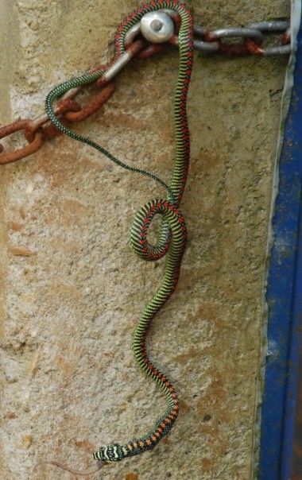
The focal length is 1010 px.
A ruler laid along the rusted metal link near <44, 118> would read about 5 cm.
